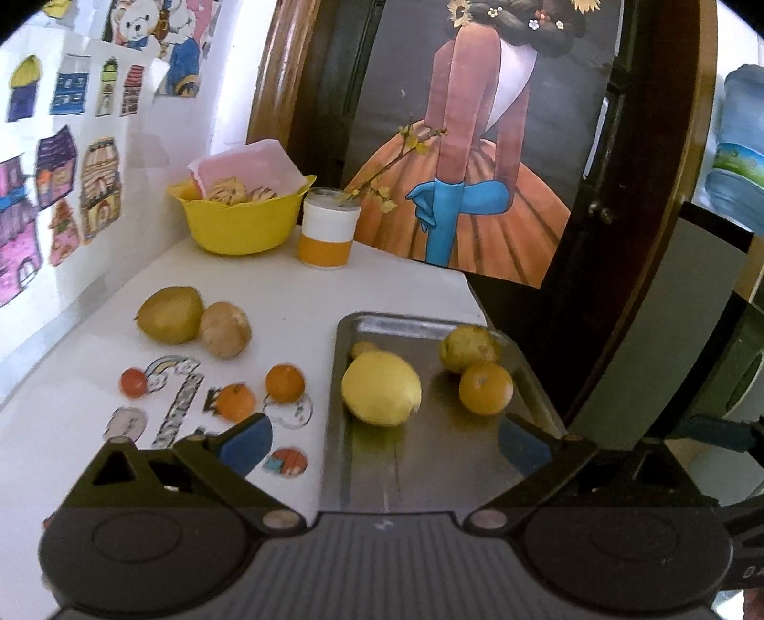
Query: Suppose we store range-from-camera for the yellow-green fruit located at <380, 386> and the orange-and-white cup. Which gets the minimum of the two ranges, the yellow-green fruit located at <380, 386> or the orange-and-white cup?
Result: the yellow-green fruit
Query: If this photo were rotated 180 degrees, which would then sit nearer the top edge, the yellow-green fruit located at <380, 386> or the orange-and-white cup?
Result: the yellow-green fruit
